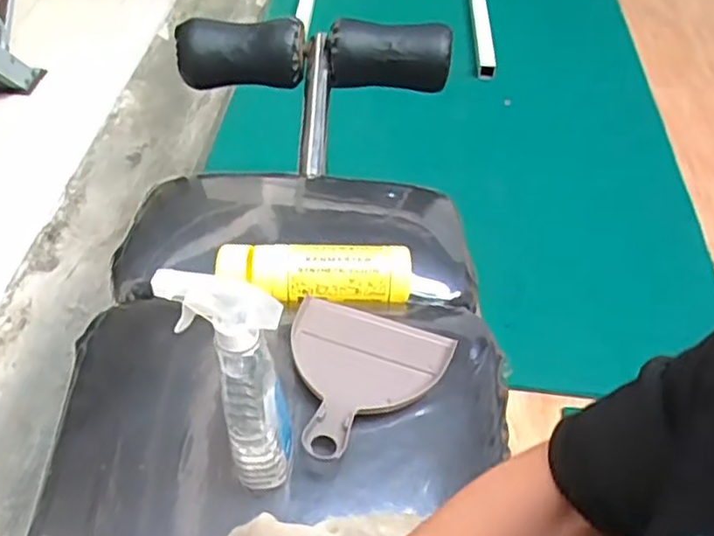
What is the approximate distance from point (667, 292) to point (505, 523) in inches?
64.67

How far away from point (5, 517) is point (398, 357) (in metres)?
0.878

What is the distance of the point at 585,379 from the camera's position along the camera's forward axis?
6.156 ft

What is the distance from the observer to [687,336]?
186.4 cm

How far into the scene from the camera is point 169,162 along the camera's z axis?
195.2 centimetres

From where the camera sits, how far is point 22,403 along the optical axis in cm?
133.3

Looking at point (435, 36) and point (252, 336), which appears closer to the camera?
point (252, 336)

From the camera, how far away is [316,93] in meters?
1.312

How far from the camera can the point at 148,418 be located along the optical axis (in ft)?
2.160

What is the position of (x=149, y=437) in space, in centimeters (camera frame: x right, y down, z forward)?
(-19.6, 16.1, 64.1)

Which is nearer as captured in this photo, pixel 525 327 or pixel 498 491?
pixel 498 491

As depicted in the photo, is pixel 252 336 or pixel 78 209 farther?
pixel 78 209

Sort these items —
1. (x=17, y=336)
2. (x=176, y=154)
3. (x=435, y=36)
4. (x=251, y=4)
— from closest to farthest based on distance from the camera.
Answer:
(x=435, y=36) < (x=17, y=336) < (x=176, y=154) < (x=251, y=4)

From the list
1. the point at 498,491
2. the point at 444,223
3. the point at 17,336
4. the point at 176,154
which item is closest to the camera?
the point at 498,491

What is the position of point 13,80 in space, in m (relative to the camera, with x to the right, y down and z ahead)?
(-1.265, -0.693, 2.465)

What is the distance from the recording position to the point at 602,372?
184.5 centimetres

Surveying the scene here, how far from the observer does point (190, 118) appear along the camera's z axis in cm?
203.0

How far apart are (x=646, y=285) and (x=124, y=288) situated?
1.440 m

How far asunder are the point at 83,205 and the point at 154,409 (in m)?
1.228

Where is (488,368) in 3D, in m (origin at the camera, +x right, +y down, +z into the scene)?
(0.141, 0.108, 0.751)

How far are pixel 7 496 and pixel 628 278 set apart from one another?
1.513 meters

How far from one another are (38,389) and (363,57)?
923mm

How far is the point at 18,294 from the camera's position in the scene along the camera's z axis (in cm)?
152.6
